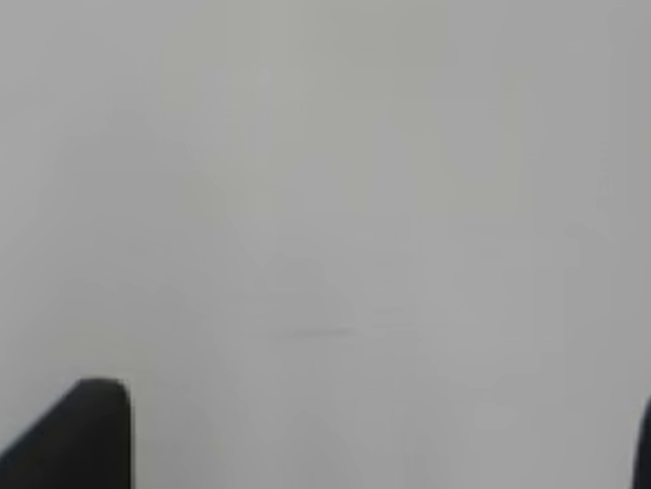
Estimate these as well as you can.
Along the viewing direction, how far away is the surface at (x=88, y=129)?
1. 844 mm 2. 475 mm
2
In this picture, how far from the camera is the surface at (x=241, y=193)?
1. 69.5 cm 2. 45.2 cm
2
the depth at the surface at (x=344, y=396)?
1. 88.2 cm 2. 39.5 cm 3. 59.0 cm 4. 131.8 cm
2
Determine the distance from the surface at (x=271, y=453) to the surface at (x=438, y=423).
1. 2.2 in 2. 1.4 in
1
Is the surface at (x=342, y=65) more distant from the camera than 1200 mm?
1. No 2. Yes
1
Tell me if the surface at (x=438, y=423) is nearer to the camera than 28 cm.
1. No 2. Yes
1
